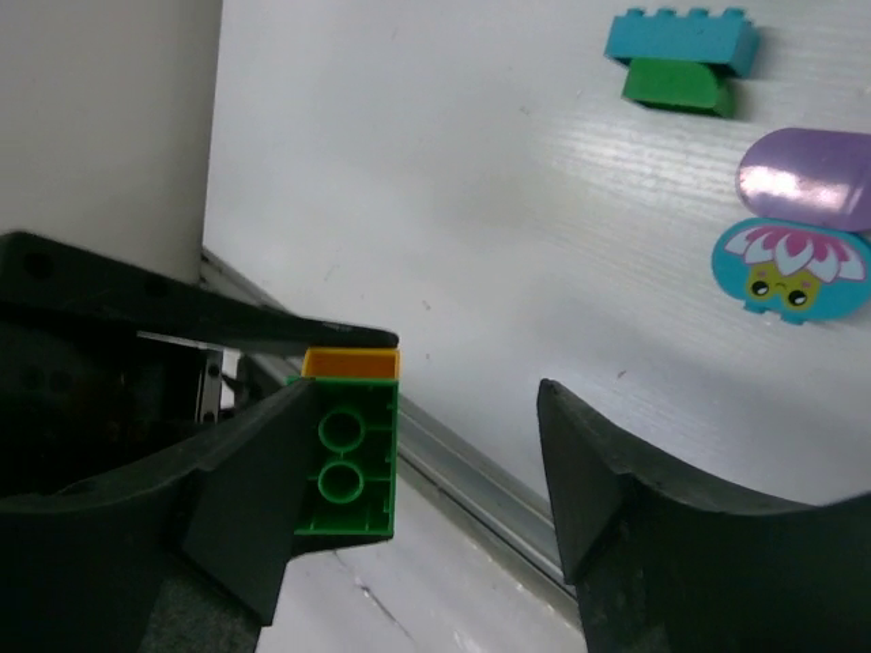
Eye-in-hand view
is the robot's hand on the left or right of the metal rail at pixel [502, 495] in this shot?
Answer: Left.
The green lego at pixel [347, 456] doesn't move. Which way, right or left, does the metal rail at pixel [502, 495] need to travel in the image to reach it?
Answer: Left.
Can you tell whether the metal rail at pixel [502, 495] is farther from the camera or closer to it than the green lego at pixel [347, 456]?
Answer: Farther.
